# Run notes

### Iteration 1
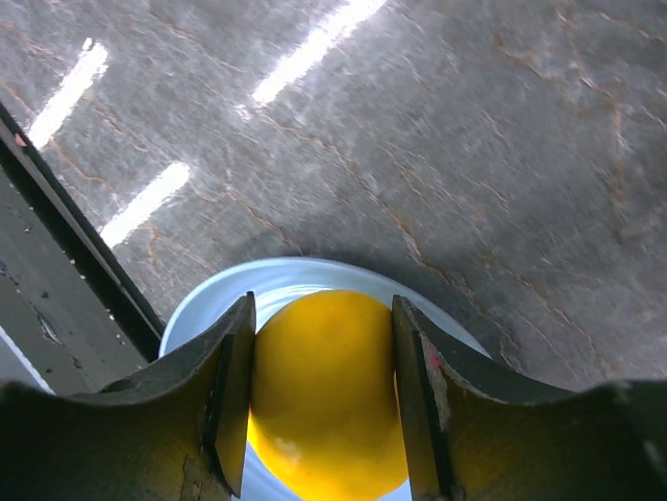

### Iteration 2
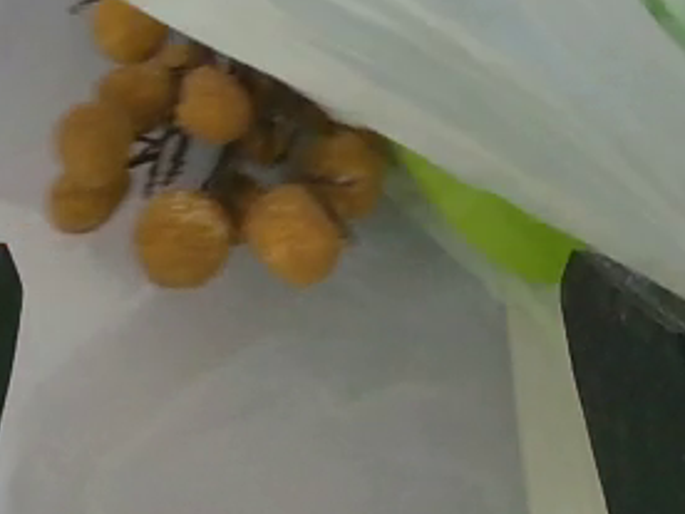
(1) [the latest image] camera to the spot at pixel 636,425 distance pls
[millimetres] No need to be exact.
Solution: 124 millimetres
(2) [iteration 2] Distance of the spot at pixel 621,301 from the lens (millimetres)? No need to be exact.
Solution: 128 millimetres
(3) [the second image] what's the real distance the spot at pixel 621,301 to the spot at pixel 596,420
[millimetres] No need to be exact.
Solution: 21 millimetres
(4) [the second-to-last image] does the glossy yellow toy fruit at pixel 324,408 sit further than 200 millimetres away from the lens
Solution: no
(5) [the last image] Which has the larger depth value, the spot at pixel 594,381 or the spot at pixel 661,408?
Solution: the spot at pixel 594,381
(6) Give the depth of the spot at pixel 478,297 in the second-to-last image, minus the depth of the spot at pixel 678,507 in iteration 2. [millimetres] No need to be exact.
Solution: 69 millimetres
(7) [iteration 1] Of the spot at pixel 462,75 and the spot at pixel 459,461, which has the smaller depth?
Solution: the spot at pixel 459,461
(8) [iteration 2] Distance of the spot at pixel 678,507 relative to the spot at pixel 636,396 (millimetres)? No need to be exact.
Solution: 16 millimetres
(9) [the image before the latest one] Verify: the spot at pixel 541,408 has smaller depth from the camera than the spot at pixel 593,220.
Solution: yes
